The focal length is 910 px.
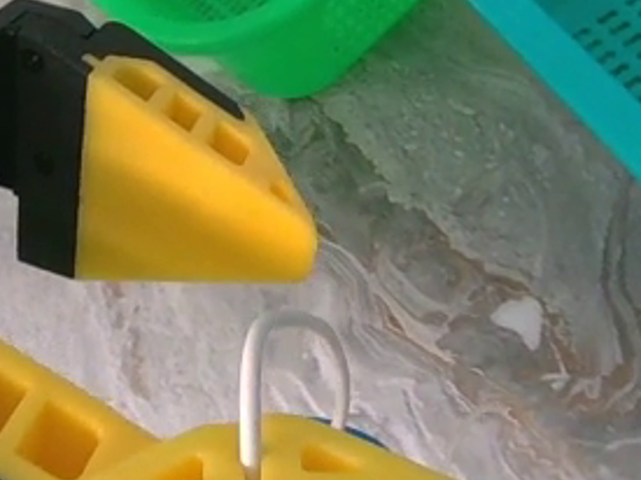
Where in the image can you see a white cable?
(252, 397)

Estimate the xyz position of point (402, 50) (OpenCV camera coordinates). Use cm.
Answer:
(4.0, -9.4, 44.7)

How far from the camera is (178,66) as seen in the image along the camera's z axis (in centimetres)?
20.5

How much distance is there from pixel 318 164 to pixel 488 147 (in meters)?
0.079

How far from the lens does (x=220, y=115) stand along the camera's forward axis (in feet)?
0.665

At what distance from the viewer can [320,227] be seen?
0.417 m

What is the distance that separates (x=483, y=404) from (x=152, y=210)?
0.198 metres

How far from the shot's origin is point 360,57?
44.5cm

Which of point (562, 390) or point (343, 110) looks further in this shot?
point (343, 110)

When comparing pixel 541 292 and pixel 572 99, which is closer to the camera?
pixel 572 99

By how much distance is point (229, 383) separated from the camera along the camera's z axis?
39.7 cm

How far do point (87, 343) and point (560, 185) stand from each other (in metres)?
0.224

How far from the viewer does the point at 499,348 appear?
368 mm

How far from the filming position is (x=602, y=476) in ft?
1.105

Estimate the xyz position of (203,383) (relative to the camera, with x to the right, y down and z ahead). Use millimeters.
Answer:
(-51, 61, 400)

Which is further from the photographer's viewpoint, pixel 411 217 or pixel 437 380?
pixel 411 217

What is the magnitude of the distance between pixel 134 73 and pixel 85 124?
0.016 m

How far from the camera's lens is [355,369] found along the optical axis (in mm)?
382
